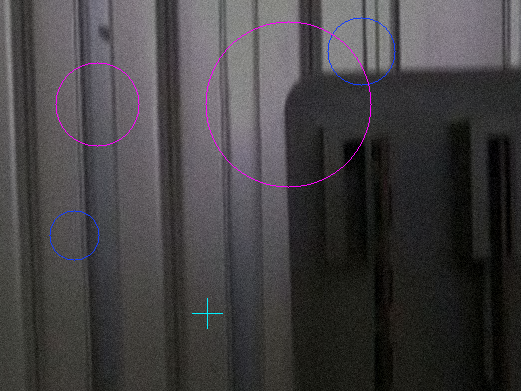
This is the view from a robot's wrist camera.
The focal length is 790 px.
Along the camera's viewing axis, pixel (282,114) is 21.9 cm out.
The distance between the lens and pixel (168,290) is 22.3 cm.
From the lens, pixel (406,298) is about 21.2 cm away.
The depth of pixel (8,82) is 22.3 cm.
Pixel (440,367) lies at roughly 21.3 cm from the camera.
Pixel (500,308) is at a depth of 20.4 cm.
